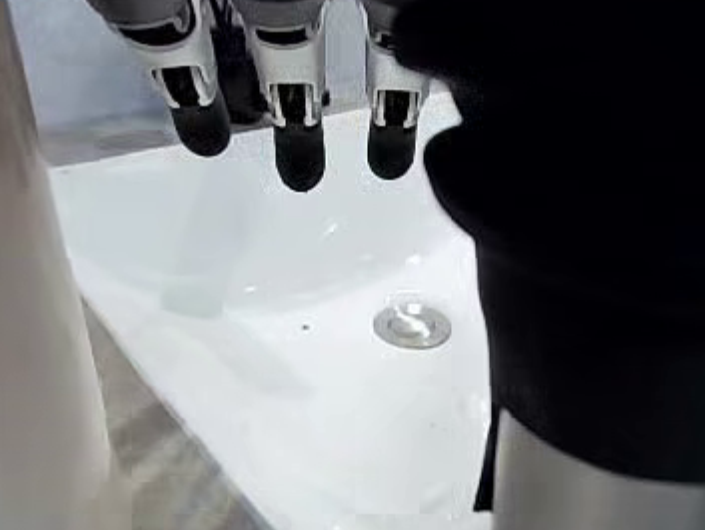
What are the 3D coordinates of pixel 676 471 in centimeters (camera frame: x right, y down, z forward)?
(2.6, 1.7, 4.9)

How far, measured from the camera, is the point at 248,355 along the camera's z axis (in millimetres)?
344

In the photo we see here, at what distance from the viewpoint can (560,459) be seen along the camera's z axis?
52 mm

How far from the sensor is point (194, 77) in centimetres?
13.5

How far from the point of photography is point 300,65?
139 mm

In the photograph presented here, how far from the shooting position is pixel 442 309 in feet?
1.411

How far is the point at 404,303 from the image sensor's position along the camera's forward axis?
0.435 meters

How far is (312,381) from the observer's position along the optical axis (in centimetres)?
33.5

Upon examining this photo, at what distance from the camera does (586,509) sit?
0.053 metres

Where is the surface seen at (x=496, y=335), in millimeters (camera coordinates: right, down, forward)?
(13, 6, 54)

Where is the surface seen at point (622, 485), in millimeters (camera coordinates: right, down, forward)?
(22, 18, 50)

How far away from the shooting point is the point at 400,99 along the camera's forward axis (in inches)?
5.96
